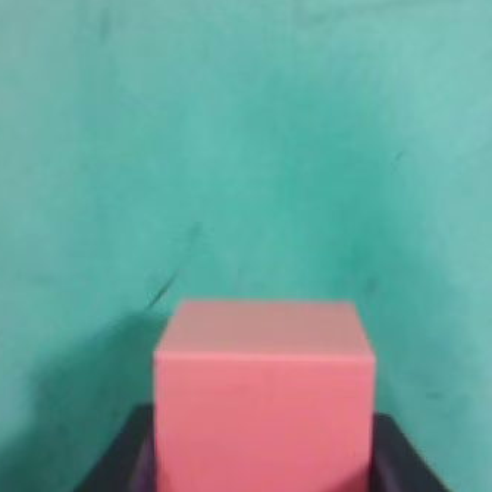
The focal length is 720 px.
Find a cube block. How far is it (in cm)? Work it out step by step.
Position in the image: (266, 384)
Endpoints: (156, 424), (371, 426)
Size in the image = √((371 − 156)² + (426 − 424)²) = 215 px
Physical size ≈ 3.2 cm
Distance = focal length × physical size / size in the image = 720 × 3.2 / 215 = 10.7 cm
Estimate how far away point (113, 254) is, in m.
0.159
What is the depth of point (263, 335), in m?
0.116
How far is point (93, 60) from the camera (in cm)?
15.6
